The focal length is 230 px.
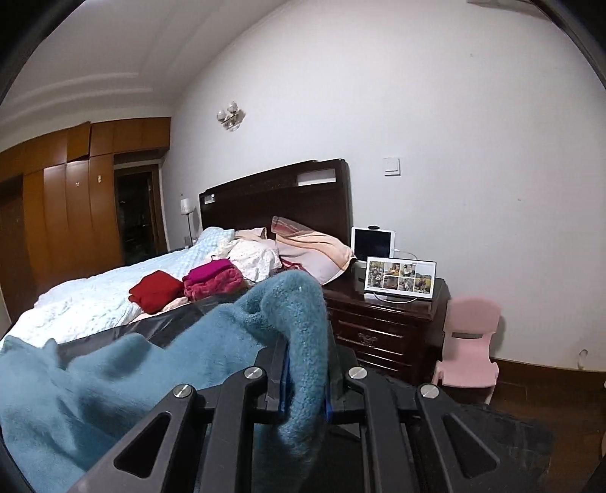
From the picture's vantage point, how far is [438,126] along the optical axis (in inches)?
32.01

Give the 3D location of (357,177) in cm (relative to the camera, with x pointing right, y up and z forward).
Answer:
(27.0, 47.9, 116.4)

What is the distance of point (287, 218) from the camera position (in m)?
1.498

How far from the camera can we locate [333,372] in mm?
79

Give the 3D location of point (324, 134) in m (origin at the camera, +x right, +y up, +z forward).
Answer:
(0.101, 0.783, 1.210)

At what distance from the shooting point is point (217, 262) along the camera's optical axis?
1.033 m

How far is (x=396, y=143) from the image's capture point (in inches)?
38.29

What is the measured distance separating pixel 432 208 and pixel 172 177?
3.383 m

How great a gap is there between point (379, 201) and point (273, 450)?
1197 millimetres

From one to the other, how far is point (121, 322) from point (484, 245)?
1642 millimetres

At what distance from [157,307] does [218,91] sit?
2.163 m

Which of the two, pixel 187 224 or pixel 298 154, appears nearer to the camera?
pixel 298 154

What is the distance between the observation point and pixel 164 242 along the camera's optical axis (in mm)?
3507

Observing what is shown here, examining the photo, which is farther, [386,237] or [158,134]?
[158,134]

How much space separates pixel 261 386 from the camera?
7.3cm

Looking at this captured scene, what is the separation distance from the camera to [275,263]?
1.359 meters

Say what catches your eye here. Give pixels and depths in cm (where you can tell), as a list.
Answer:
- folded red garment (155,290): 93.4 cm
- fluffy teal-blue knitted sweater (125,375)

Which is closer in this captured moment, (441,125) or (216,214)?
(441,125)
